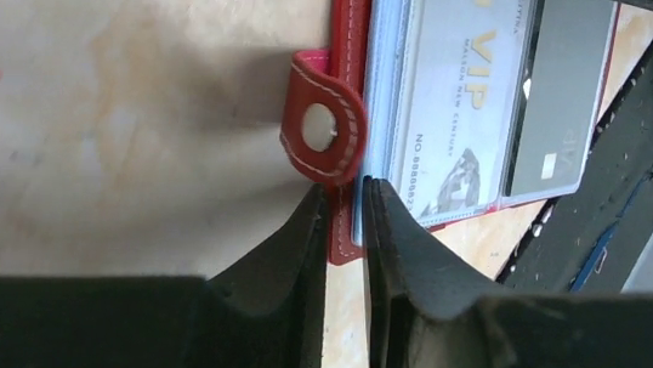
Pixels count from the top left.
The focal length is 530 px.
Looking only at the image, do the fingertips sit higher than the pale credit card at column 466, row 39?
No.
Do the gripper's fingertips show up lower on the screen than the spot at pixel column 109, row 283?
No.
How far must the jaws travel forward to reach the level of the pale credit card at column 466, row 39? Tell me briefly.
About 4.7cm, forward only.
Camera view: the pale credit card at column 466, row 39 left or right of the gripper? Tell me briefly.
The pale credit card at column 466, row 39? right.
